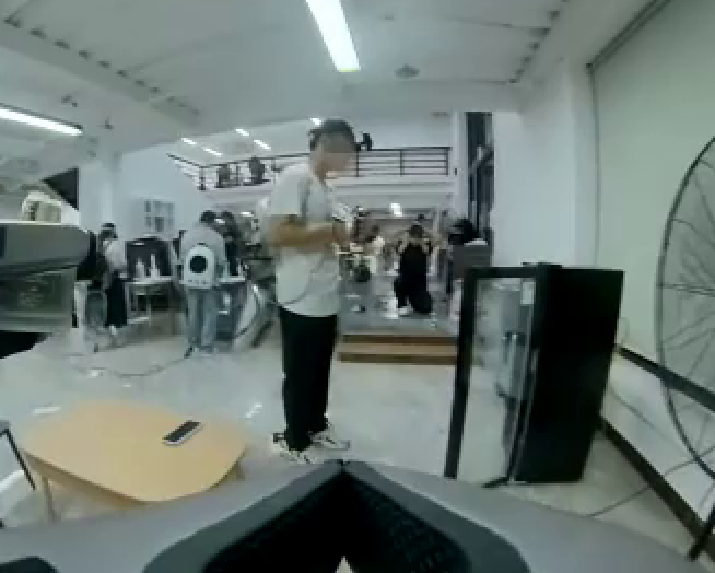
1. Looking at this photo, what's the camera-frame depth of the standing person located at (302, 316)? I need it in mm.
~1564 millimeters
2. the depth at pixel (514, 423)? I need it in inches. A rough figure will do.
~54 inches
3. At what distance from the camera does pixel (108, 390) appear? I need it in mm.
~2290 millimeters
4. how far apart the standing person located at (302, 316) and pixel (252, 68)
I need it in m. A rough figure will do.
~2.76 meters
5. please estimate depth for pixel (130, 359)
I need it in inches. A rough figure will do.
~119 inches
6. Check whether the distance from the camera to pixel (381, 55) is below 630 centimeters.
yes
